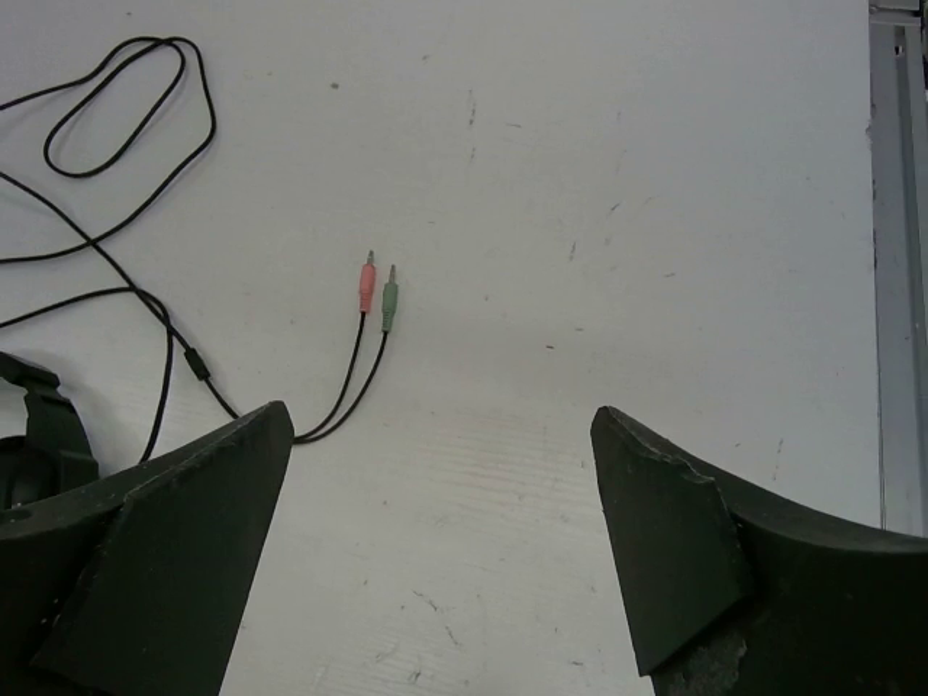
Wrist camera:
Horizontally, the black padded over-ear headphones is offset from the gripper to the left.
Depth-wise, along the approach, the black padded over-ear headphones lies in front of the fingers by 6.0 centimeters.
